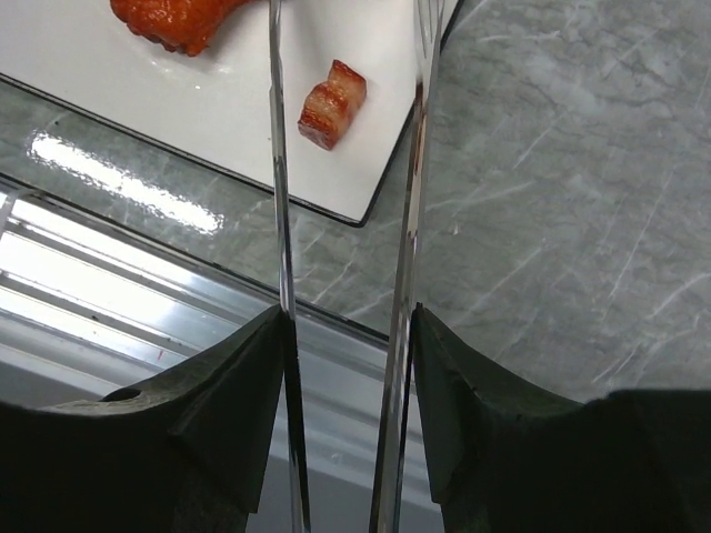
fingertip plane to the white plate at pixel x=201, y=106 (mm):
111
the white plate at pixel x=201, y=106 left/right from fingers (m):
0.07 left
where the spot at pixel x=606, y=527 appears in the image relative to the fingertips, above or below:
below
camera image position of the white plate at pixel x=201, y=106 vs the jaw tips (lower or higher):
higher
